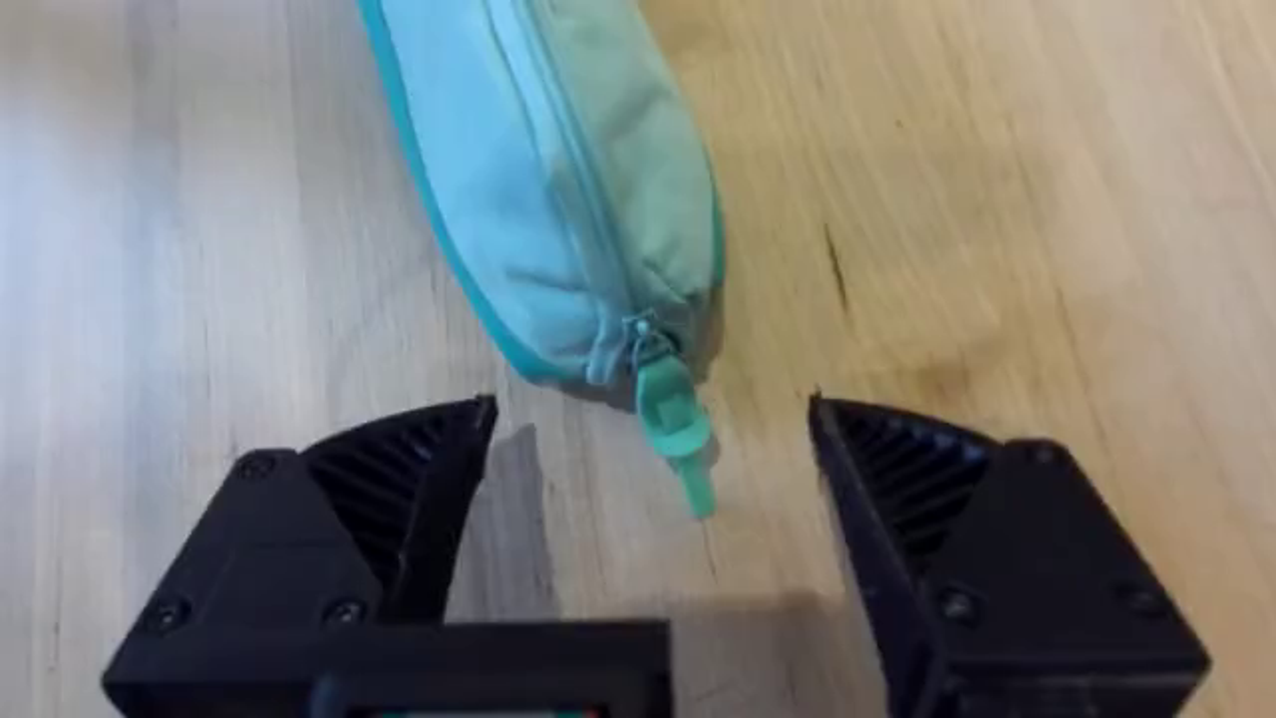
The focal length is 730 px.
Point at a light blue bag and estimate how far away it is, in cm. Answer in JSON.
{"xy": [551, 140], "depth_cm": 16.7}
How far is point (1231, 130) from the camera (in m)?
0.243
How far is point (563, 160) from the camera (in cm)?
16.7
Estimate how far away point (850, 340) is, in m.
0.237
